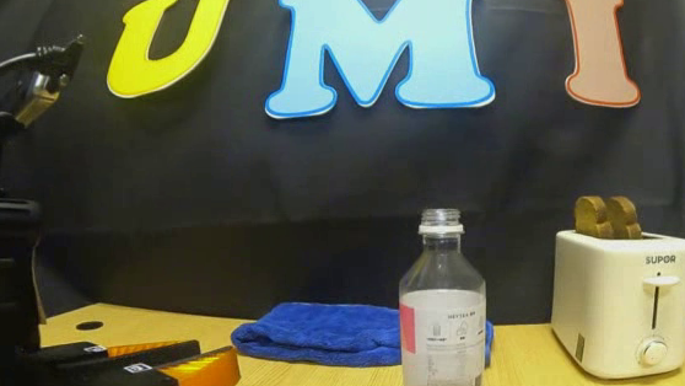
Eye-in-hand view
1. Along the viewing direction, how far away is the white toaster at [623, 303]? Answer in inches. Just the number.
11.2
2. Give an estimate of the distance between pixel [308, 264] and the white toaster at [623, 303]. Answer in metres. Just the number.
0.475
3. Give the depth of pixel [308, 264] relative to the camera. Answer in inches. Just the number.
25.0
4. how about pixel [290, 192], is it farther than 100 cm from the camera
No.
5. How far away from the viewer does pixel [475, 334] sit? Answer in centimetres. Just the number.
22.2
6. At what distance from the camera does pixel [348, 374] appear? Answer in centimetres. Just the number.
40.0
